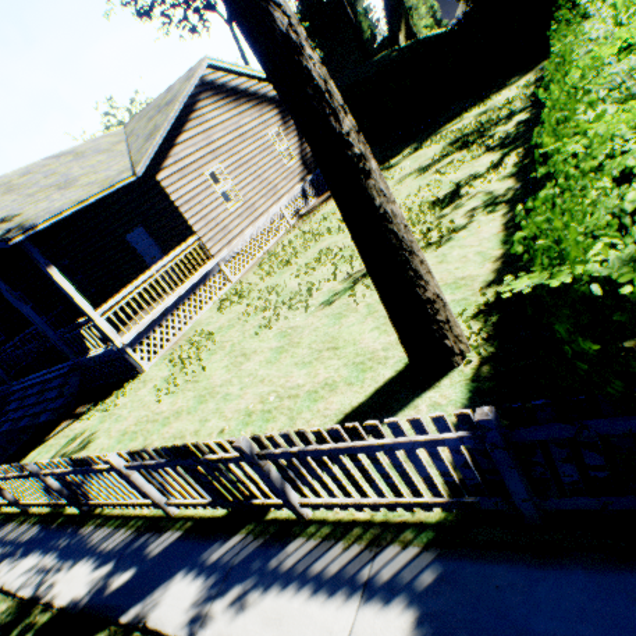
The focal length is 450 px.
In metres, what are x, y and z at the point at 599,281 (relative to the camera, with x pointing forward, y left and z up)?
(2.19, -1.44, 0.18)

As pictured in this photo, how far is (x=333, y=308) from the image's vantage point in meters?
9.73

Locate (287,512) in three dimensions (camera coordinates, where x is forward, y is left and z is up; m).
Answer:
(5.11, 0.35, -2.32)

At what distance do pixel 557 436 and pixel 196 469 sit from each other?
13.3 feet

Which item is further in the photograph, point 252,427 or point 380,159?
point 380,159

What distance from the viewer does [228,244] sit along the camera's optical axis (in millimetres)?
17242

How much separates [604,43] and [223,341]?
31.3 feet

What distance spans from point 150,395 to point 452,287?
25.7 feet

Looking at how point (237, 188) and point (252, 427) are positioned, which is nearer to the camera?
point (252, 427)

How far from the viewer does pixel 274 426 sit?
6912 mm

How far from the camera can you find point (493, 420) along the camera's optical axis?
2.90 meters

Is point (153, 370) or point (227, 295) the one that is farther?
point (227, 295)

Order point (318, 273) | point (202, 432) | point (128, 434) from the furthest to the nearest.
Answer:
point (318, 273)
point (128, 434)
point (202, 432)

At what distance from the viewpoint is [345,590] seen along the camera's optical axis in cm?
371

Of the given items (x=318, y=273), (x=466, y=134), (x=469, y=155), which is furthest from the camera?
(x=466, y=134)

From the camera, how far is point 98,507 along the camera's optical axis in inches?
298

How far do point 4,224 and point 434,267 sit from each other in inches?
417

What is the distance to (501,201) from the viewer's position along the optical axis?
383 inches

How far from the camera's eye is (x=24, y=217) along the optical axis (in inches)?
481

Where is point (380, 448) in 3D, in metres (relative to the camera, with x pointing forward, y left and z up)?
(3.61, -0.53, -1.11)

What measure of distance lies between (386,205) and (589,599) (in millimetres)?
4033

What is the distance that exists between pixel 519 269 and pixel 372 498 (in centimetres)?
460

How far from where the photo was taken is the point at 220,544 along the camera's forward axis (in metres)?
5.12
